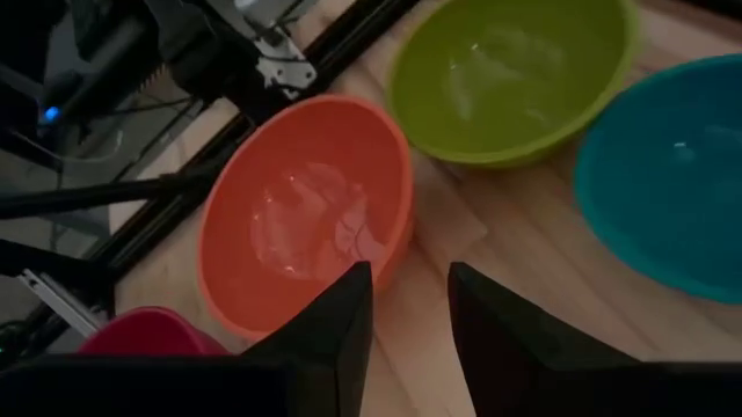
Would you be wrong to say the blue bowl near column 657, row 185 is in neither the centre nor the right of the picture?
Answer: yes
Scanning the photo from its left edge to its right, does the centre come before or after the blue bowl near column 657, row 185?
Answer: before
